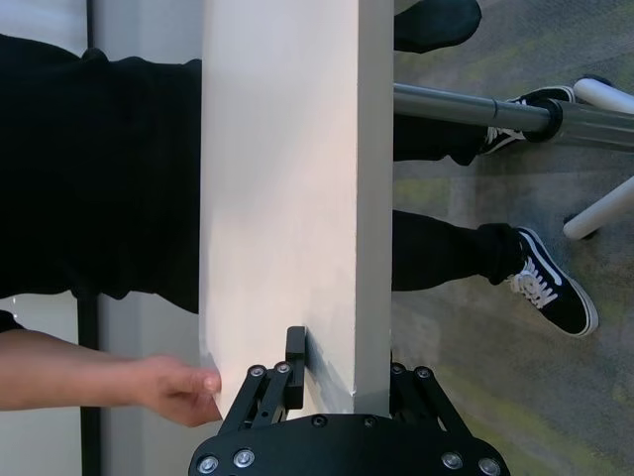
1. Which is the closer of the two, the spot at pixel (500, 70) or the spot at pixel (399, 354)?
The spot at pixel (500, 70).
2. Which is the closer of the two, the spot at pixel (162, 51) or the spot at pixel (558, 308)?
The spot at pixel (558, 308).
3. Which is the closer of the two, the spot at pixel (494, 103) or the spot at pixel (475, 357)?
The spot at pixel (494, 103).
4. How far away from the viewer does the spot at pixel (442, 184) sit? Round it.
123 cm.
